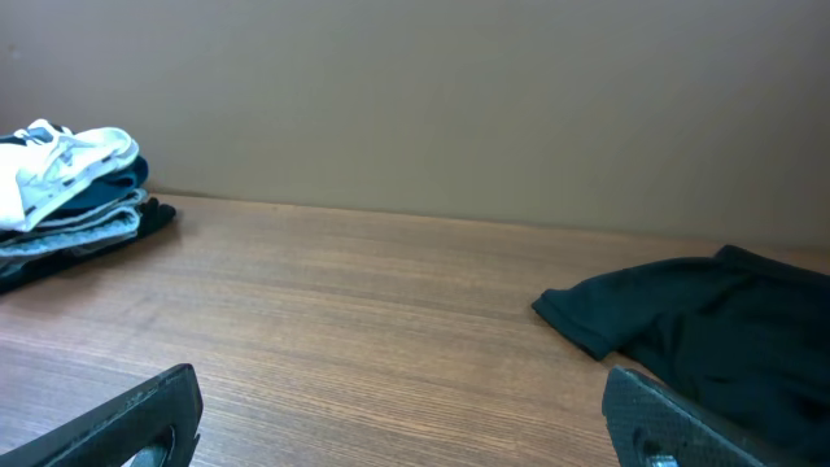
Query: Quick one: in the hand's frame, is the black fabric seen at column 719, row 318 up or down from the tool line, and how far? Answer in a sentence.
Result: For the arm to point straight at the black fabric seen at column 719, row 318, its up/down shift in gripper coordinates is 16.1 centimeters down.
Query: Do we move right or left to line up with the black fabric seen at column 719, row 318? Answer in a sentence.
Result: Relative to the end effector, the black fabric seen at column 719, row 318 falls on the right.
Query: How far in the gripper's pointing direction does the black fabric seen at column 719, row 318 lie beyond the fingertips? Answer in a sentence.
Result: Counting only the direction the gripper points, the black fabric seen at column 719, row 318 is ahead of the jaw tips by 24.8 centimeters.
